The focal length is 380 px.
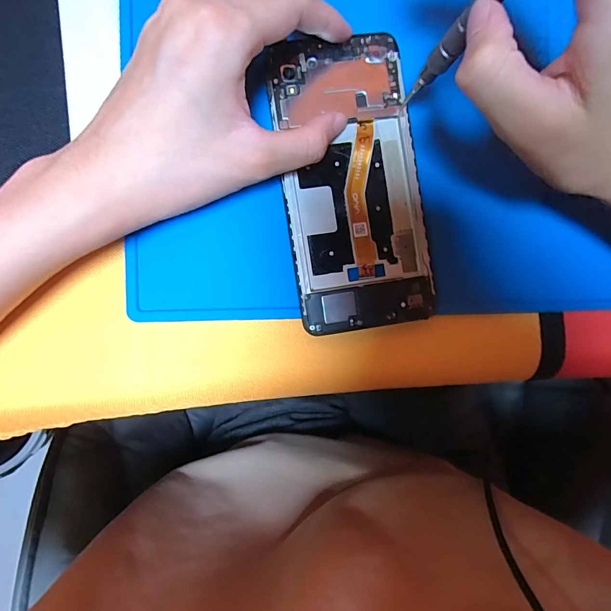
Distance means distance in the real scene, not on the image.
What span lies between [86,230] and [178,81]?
0.07 m

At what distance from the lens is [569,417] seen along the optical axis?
1.598 feet

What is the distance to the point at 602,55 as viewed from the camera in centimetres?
11.6

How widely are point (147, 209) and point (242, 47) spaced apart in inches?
2.88

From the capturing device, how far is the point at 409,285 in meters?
0.20

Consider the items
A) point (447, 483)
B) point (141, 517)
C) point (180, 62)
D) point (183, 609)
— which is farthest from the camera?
point (447, 483)

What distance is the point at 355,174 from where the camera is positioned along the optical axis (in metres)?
0.20

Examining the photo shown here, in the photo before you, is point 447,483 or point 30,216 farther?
point 447,483

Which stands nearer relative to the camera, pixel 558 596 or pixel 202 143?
pixel 202 143

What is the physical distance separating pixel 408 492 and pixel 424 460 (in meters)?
0.06

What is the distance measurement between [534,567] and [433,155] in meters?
0.26

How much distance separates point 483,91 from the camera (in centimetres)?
13.2

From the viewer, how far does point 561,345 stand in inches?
8.55

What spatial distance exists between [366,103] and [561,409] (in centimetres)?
48.1

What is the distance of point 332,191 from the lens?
0.20 meters

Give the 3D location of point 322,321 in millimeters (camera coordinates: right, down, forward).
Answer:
(8, 8, 194)

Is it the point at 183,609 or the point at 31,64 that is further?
the point at 183,609

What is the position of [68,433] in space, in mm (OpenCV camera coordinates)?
(-242, 131, 392)

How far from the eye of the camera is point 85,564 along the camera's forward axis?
0.23m

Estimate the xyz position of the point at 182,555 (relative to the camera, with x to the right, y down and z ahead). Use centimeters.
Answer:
(-9.2, 18.7, 28.8)

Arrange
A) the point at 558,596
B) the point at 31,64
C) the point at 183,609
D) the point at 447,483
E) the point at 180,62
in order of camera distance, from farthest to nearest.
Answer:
the point at 447,483 → the point at 183,609 → the point at 558,596 → the point at 31,64 → the point at 180,62

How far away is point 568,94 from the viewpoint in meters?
0.13

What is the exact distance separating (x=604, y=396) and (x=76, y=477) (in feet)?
2.01
